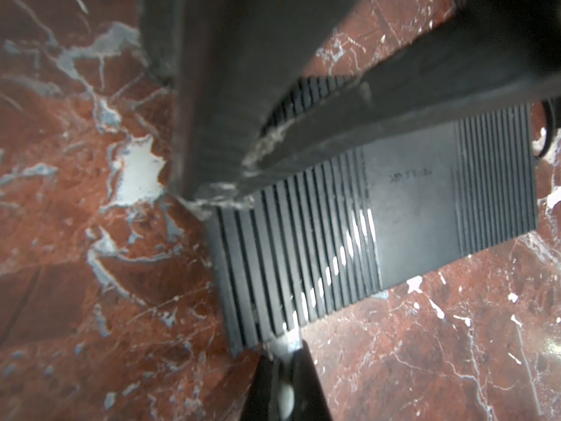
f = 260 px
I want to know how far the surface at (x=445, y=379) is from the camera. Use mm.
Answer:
Approx. 133 millimeters
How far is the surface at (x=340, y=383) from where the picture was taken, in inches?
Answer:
Approx. 4.3 inches
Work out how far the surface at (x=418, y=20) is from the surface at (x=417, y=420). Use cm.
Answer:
Approx. 18.3 centimeters
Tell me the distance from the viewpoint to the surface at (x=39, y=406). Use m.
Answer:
Approx. 0.076 meters
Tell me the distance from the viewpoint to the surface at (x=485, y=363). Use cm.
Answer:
Approx. 14.4 centimeters
